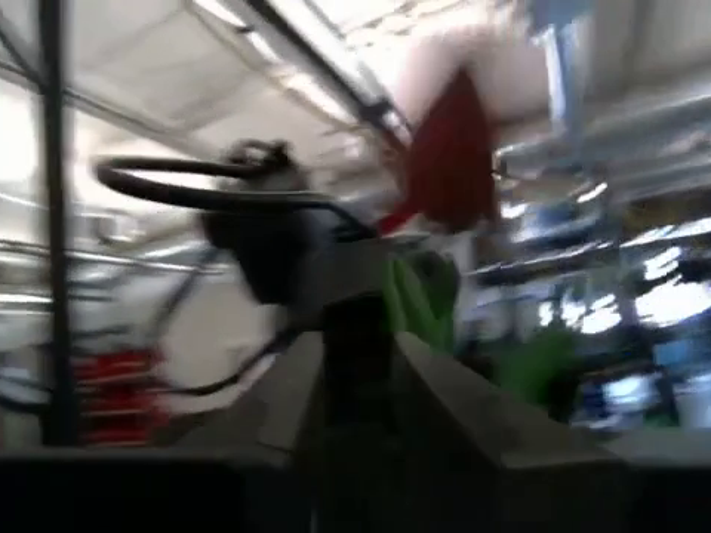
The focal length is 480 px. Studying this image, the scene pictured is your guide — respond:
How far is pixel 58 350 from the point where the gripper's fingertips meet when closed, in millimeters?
539

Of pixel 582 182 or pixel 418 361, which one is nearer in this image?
pixel 418 361

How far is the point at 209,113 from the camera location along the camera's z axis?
3.130 meters

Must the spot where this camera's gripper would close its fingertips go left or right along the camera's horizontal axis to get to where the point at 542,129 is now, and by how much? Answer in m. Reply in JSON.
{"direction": "right", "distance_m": 1.584}

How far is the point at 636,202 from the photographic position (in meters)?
4.803

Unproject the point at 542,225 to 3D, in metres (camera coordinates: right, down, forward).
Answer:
(1.916, -0.419, 5.115)

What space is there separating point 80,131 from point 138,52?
801 mm

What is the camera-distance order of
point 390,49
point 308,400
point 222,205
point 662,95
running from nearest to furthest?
point 308,400
point 222,205
point 390,49
point 662,95

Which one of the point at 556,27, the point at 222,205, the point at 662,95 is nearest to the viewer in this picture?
the point at 222,205

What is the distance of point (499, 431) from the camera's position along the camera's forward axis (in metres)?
0.064

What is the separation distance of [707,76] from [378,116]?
122.76 inches

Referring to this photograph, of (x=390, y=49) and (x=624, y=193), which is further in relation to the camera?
(x=624, y=193)

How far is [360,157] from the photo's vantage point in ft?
14.244

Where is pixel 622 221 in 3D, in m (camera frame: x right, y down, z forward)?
(2.551, -0.433, 4.808)

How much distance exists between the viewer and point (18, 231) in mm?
3365

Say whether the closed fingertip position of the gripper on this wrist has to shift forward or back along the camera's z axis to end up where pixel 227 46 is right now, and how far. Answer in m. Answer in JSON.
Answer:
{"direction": "forward", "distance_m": 2.515}

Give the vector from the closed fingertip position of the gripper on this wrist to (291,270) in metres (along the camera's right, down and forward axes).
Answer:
(-0.035, -0.017, 0.137)

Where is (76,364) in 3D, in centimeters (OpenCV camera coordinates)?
(-32.8, 11.6, 53.2)

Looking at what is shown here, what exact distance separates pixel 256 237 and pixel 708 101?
4.955 metres

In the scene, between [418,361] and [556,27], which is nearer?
[418,361]

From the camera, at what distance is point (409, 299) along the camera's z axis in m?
0.202

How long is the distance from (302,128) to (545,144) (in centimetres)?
219.9

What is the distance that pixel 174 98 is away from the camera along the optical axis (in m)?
2.938

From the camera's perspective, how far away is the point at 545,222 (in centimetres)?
511.6

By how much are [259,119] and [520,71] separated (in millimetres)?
1908

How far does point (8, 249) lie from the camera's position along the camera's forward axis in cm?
345.0

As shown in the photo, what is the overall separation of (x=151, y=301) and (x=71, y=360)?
192.14 inches
